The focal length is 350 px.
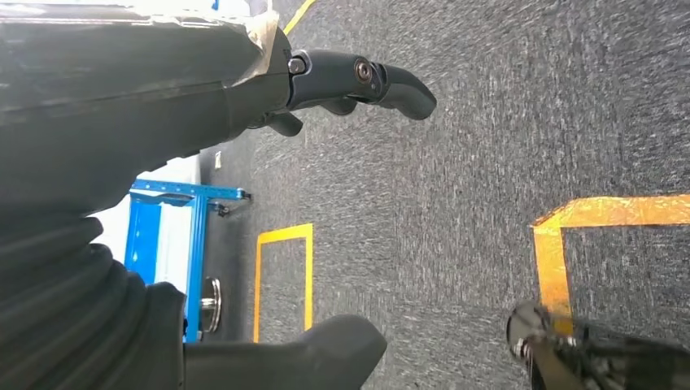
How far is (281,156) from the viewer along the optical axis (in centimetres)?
111.9

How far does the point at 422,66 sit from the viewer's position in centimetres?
69.5

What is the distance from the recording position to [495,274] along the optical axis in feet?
1.875

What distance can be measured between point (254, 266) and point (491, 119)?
951 millimetres

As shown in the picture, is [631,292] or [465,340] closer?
[631,292]

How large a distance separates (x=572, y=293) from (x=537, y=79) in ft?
1.042

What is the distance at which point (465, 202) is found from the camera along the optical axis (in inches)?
24.26

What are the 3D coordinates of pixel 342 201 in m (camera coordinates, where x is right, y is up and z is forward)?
(-0.007, -0.024, 0.879)

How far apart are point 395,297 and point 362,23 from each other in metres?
0.640

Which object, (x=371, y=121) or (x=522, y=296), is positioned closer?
(x=522, y=296)

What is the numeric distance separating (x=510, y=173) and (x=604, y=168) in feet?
0.408

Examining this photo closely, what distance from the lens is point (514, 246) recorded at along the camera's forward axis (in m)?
0.548

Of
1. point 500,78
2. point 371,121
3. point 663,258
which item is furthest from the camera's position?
point 371,121

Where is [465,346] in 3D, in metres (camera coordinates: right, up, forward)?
(0.209, -0.269, 0.607)

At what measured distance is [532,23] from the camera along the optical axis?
21.13 inches

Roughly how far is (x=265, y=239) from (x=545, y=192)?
88.9 cm

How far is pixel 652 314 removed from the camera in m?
0.420

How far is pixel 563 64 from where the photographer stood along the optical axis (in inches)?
19.78

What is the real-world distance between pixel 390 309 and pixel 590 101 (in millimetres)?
516

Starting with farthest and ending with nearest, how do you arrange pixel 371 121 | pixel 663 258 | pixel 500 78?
pixel 371 121 → pixel 500 78 → pixel 663 258

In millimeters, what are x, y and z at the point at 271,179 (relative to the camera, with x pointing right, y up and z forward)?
(-246, 41, 1164)

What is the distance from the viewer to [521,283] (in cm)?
54.0

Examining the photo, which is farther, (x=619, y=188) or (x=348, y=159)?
(x=348, y=159)
